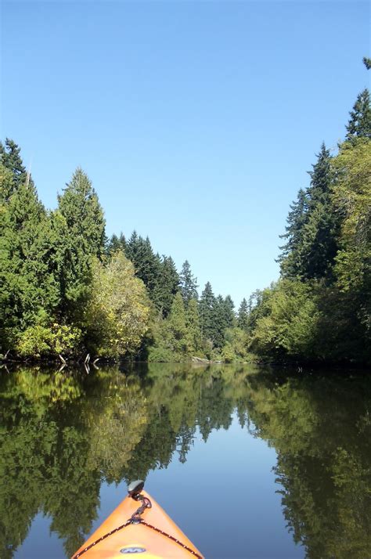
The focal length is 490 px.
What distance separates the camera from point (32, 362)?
36.0 m

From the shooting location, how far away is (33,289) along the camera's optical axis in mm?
29297

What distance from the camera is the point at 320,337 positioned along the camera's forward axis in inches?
1463

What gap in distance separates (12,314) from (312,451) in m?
23.8

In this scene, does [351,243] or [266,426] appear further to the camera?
[351,243]

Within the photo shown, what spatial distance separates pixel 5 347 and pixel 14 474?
2454 centimetres

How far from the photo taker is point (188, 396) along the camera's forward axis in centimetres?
2233

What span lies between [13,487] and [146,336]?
2404 inches

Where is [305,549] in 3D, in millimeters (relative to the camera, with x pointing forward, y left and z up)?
(5742, -1419, -3184)

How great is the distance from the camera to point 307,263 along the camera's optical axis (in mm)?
46781

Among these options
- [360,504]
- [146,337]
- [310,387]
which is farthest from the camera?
[146,337]

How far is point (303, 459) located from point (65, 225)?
2479 centimetres

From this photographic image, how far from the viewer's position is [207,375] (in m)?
43.5

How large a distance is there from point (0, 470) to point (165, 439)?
434cm

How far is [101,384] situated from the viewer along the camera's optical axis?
25750 millimetres

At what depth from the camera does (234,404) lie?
774 inches

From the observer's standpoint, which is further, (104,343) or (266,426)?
(104,343)

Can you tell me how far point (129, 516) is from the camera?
5262 mm

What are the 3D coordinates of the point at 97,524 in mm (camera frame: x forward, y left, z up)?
(6211, 1125, -3134)

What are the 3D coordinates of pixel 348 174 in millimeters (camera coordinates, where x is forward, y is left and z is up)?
(26109, -8762, 5652)

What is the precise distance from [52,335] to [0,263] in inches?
230

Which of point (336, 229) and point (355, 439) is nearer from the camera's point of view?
point (355, 439)

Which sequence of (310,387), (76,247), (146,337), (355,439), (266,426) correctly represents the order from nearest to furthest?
(355,439) < (266,426) < (310,387) < (76,247) < (146,337)
